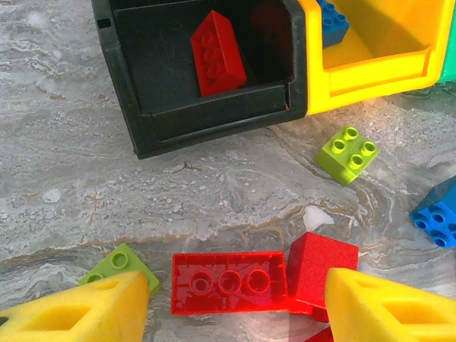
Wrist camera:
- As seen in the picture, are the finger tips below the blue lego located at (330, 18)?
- Yes.
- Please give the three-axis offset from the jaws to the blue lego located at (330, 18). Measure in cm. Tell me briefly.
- It's 8.6 centimeters right, 8.4 centimeters up and 23.5 centimeters forward.
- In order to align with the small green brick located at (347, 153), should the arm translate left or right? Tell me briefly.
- Right, I think.
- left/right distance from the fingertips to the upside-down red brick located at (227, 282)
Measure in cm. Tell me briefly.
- Close to 0.4 centimeters left.
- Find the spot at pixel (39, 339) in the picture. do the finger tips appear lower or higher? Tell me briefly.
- In the picture, the finger tips appear higher than the spot at pixel (39, 339).
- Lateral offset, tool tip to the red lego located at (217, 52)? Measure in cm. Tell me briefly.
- Around 1.3 centimeters left.
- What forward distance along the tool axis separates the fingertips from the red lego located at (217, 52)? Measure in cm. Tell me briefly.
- Roughly 17.2 centimeters ahead of the tips.
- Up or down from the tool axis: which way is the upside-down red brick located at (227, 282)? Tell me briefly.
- Go down.
